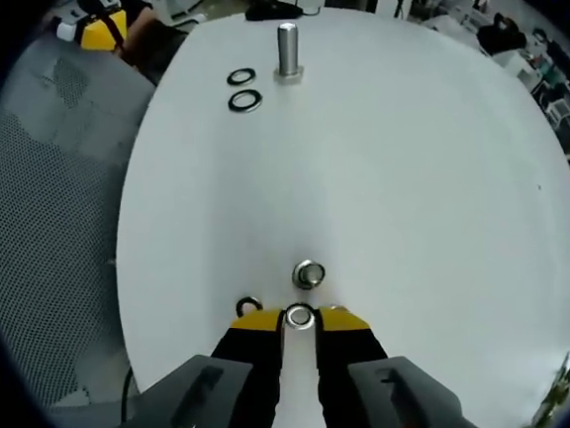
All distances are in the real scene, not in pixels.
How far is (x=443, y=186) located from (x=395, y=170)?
56 mm

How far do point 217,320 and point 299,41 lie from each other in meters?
0.361

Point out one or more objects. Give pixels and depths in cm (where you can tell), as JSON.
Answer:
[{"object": "grey mesh chair", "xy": [51, 227]}, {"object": "stud", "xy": [288, 51], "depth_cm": 16.1}, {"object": "small metal washer", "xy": [300, 317], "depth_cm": 12.3}, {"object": "small ring", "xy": [248, 305]}]

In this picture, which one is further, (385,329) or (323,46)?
(323,46)

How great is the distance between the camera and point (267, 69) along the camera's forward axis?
212mm

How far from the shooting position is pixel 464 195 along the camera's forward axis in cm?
15.4

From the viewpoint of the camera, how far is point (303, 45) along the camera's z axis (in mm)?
231

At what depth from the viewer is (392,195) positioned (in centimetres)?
15.7

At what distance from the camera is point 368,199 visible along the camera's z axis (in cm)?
15.6

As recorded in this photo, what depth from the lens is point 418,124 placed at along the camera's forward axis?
0.180m

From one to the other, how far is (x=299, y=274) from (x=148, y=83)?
0.324 m

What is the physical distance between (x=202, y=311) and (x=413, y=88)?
0.335 metres

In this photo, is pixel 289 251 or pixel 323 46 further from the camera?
pixel 323 46

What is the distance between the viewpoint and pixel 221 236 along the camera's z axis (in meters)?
0.153

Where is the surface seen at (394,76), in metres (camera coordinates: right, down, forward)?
(0.143, -0.183, 0.206)

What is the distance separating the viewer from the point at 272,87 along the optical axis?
0.199 m

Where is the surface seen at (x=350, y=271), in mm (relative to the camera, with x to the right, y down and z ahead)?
(47, 41, 141)

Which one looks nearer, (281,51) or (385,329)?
(385,329)
